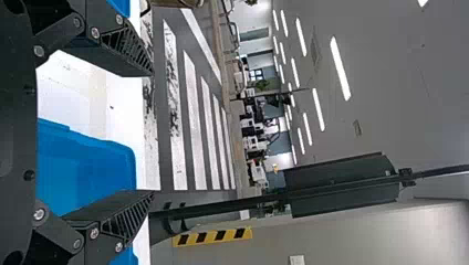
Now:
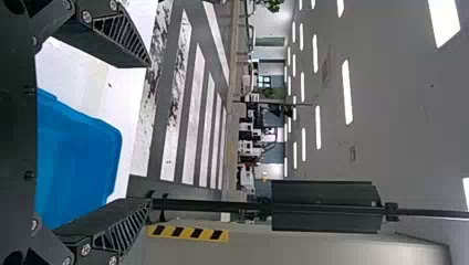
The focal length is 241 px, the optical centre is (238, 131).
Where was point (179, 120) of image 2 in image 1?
[181, 129]
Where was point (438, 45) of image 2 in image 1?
[421, 4]
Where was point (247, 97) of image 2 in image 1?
[242, 94]
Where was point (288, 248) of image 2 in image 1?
[312, 233]
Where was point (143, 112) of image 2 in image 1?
[144, 127]
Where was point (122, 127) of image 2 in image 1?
[131, 145]
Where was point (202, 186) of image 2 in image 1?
[216, 188]
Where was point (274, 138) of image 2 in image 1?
[277, 128]
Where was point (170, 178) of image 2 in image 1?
[184, 187]
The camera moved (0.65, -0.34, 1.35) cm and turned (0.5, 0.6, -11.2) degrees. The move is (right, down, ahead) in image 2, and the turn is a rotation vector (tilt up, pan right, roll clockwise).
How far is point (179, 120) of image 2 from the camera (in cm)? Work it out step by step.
Match in image 1: (181, 129)
Lens distortion: small
With the camera's turn undone = (181, 129) rotated by (-0.5, -0.6, 11.2) degrees = (180, 120)
Disparity in x = 180 - 179 = 1 px, too small to triangulate
Depth ~ 318.4 cm
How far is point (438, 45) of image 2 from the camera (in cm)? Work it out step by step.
Match in image 1: (421, 4)
Lens distortion: small
With the camera's turn undone = (421, 4) rotated by (-0.5, -0.6, 11.2) degrees = (437, 45)
Disparity in x = 437 - 438 = -1 px, too small to triangulate
Depth ~ 218.2 cm
